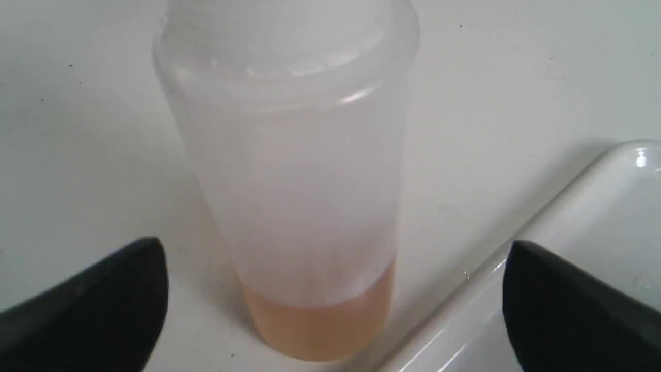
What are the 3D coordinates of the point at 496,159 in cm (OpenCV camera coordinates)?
(10.2, -0.9, 28.6)

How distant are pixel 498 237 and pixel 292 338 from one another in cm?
12.3

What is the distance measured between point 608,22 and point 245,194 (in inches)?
15.29

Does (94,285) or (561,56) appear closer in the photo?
(94,285)

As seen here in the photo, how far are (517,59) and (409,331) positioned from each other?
0.236 metres

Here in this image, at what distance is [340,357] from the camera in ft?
0.704

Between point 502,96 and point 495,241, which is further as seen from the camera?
point 502,96

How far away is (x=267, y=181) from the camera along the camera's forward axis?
0.420 ft

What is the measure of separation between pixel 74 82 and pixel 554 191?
0.337m

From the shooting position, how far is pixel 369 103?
0.318 meters

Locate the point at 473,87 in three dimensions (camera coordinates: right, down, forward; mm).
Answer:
(102, -63, 333)

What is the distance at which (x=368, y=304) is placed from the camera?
195 mm

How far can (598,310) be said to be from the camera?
0.084 m

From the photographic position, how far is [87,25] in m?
0.387

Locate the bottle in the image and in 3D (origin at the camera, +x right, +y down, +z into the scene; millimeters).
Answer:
[289, 181], at (-12, 2, 129)

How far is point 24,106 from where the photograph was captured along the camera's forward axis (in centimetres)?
32.9

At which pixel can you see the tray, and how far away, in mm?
(594,206), 261 mm

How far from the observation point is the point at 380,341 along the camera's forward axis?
0.221m

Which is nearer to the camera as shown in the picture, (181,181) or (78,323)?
(78,323)
